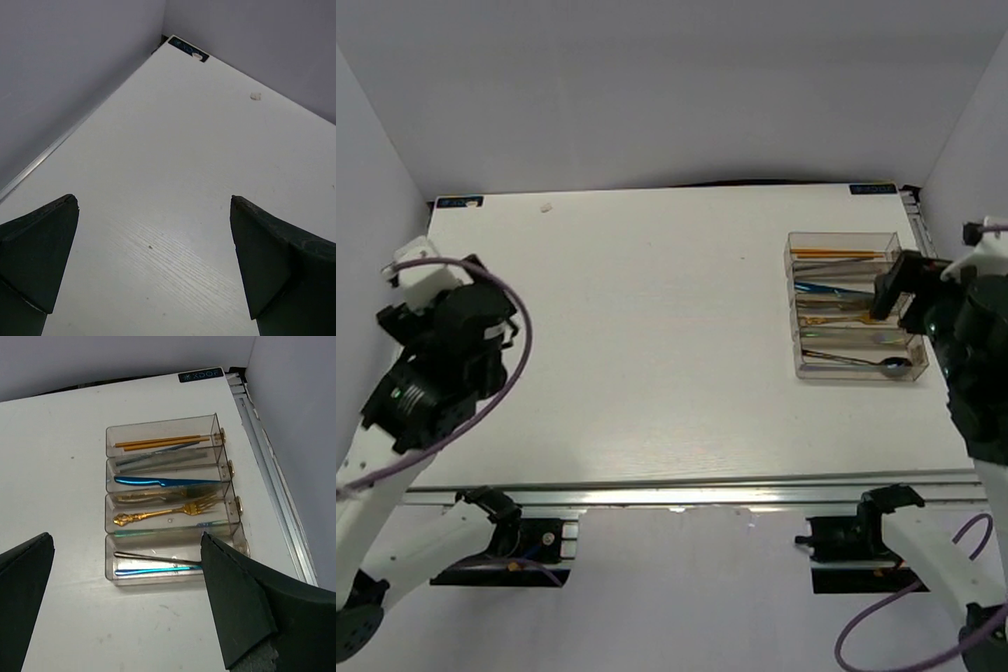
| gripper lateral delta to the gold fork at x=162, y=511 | Right 2.1 in. |
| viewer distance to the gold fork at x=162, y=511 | 21.1 in. |
